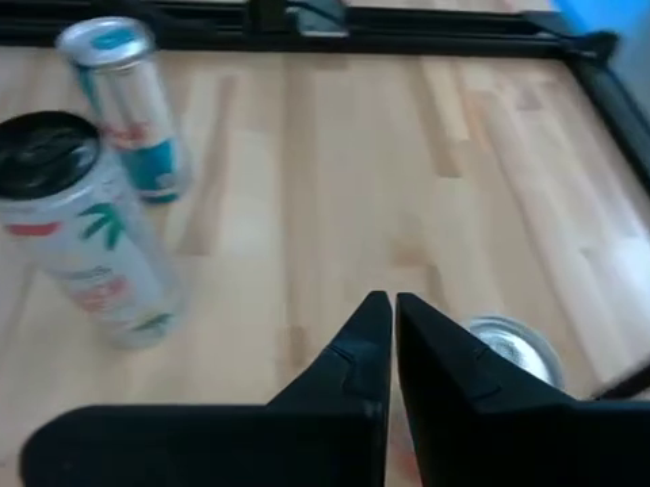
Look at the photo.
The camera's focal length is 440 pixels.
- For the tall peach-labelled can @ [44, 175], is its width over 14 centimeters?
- No.
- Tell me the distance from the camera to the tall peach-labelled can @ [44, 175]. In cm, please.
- 18.5 centimeters.
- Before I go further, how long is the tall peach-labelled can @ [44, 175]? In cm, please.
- 15.4 centimeters.
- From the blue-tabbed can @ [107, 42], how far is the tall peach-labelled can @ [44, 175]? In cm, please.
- 13.5 centimeters.
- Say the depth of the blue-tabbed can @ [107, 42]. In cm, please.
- 27.5 centimeters.
